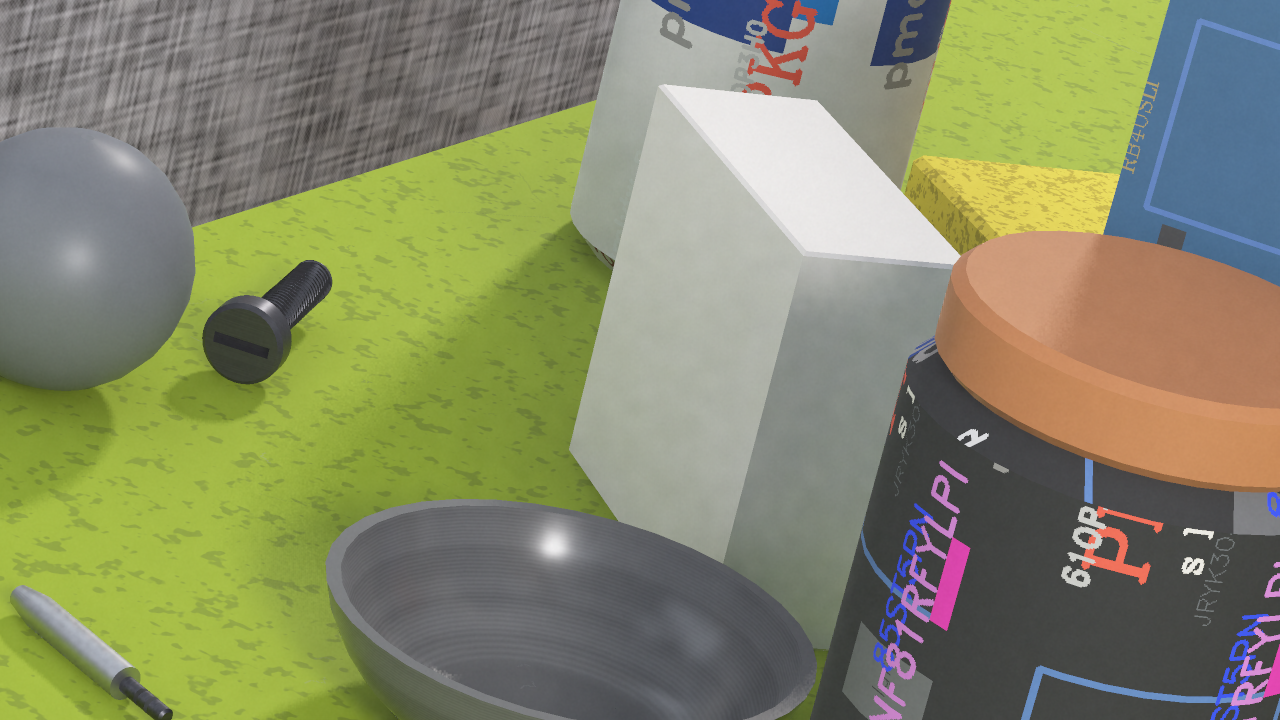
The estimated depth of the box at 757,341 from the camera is 975 mm.
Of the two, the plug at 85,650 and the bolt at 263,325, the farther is the bolt.
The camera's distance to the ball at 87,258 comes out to 1000 mm.
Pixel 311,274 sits 1091 mm from the camera.
